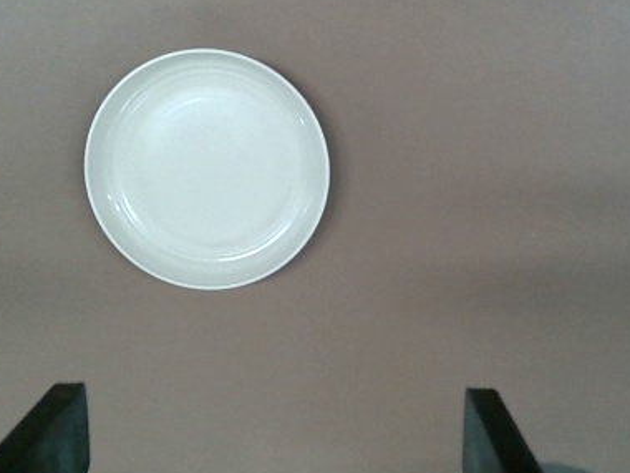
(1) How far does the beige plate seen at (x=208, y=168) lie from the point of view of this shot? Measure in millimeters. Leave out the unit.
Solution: 542
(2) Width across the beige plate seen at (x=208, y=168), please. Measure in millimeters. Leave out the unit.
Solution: 201
